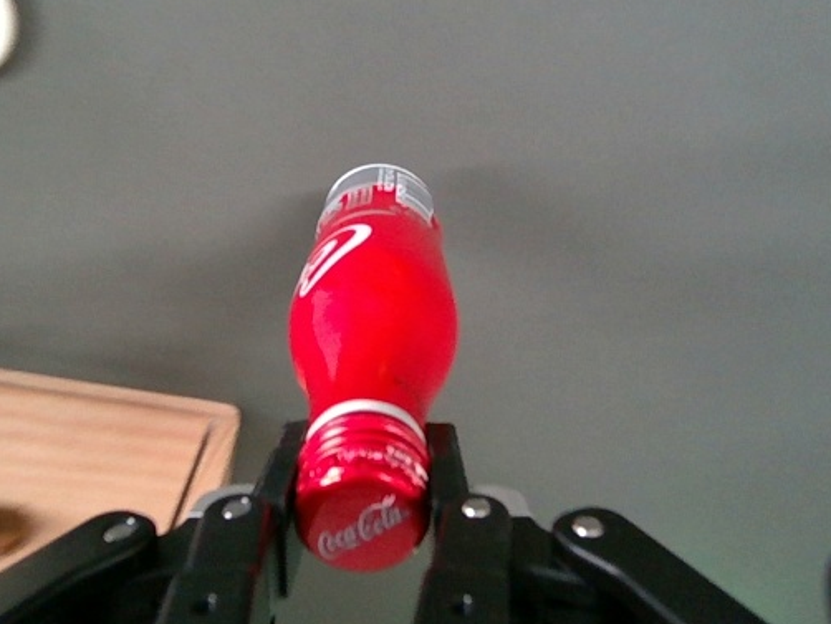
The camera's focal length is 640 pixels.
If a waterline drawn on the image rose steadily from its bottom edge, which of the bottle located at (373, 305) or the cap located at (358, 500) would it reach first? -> The cap.
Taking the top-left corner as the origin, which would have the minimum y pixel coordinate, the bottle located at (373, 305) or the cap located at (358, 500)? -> The bottle.
